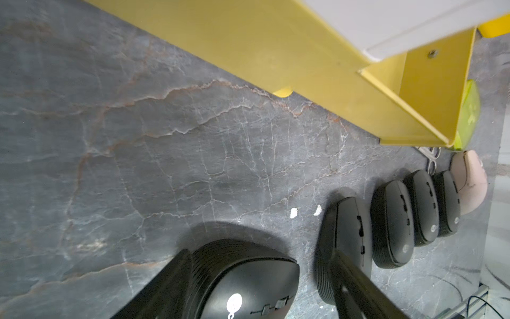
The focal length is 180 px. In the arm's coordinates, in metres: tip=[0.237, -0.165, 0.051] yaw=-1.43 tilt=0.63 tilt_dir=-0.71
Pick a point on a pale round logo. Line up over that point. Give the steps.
Pale round logo: pixel (234, 303)
Where the gripper would land: (232, 227)
Error right in the image ≈ -0.011 m
Error up in the image ≈ -0.027 m
Image right, in the arm's axes = (cos(yaw), sin(yaw)) = (cos(-1.43), sin(-1.43)) = (0.140, -0.990)
Image up, in the arm's axes = (-sin(yaw), cos(yaw)) = (0.990, 0.140)
Move = error right × image right + error up × image up = -0.011 × (0.140, -0.990) + (-0.027) × (0.990, 0.140) = (-0.028, 0.007) m
New position = tip + move = (0.237, -0.165) + (-0.028, 0.007) = (0.209, -0.158) m
Length of the move = √((-0.028)² + 0.007²) = 0.029 m
Already lined up (within 0.02 m)? 0.029 ≥ 0.02, so no
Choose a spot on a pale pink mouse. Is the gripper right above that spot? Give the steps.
Pale pink mouse: pixel (469, 182)
Where the gripper would land: (232, 227)
Error right in the image ≈ 0.386 m
Error up in the image ≈ -0.002 m
Image right, in the arm's axes = (cos(yaw), sin(yaw)) = (cos(-1.43), sin(-1.43)) = (0.140, -0.990)
Image up, in the arm's axes = (-sin(yaw), cos(yaw)) = (0.990, 0.140)
Move = error right × image right + error up × image up = 0.386 × (0.140, -0.990) + (-0.002) × (0.990, 0.140) = (0.052, -0.382) m
New position = tip + move = (0.237, -0.165) + (0.052, -0.382) = (0.289, -0.547) m
Length of the move = √(0.052² + (-0.382)²) = 0.386 m
Lined up (within 0.02 m)? 0.386 ≥ 0.02, so no
